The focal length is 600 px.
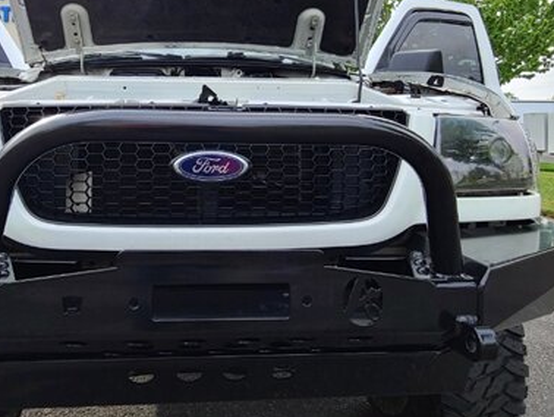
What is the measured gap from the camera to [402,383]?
1.63m

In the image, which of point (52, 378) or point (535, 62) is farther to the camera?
point (535, 62)

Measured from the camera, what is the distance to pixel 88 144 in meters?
1.56

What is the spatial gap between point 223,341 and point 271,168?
478mm

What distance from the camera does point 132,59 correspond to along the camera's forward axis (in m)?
2.54

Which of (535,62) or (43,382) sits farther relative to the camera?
(535,62)

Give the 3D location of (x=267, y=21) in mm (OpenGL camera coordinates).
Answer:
(-47, 906, -2810)

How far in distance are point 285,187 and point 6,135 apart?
2.52 ft

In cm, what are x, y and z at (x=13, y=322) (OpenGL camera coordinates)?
(-58, -25, -132)

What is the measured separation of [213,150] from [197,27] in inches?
57.8

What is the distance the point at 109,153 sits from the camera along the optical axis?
5.11ft

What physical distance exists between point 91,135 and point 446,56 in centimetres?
306

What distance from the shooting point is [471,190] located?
1833 mm

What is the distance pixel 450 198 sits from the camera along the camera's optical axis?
1.48 m

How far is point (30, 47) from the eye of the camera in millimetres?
2698

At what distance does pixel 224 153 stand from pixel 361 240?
16.9 inches

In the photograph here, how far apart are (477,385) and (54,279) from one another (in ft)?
4.64

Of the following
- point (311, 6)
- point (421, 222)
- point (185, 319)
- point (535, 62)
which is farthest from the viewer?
point (535, 62)

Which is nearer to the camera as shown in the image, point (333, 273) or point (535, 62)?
point (333, 273)

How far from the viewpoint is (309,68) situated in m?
2.73

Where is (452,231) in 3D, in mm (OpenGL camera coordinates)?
(420, -46, -1530)

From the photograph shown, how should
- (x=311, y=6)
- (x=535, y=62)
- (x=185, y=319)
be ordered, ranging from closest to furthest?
(x=185, y=319)
(x=311, y=6)
(x=535, y=62)

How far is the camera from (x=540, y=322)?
3927 mm
